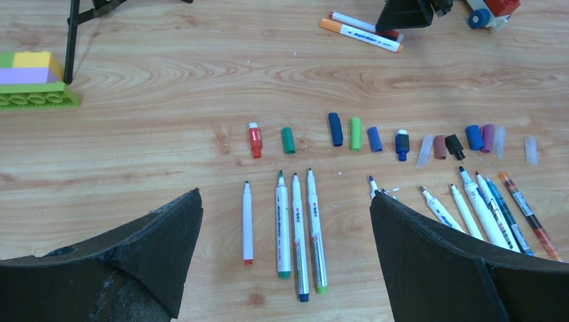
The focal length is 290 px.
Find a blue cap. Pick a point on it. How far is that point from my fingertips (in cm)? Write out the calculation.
Where the fingertips would meet: at (287, 197), depth ~ 14.9 cm
Blue cap: at (333, 117), depth ~ 35.3 cm
Ahead = object depth - fingertip depth = 35.3 - 14.9 = 20.4 cm
Right of the fingertips ~ 5.4 cm
Down from the fingertips ~ -7.4 cm
Straight-line distance = sqrt(ahead**2 + right**2 + down**2) = sqrt(20.4**2 + 5.4**2 + (-7.4)**2) = 22.4 cm
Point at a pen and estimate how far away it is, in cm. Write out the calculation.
Position in the image: (313, 198)
Edges: (310, 168), (322, 294)
Span in pixels = sqrt((322 - 310)**2 + (294 - 168)**2) = 127 px
Physical span ~ 13.0 cm
Distance = focal length * physical span / span in pixels = 290 * 13.0 / 127 = 29.7 cm
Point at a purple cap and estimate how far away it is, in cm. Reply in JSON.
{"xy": [488, 127], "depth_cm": 38.5}
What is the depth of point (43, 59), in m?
0.29
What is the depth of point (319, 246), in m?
0.30
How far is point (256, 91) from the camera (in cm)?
36.0
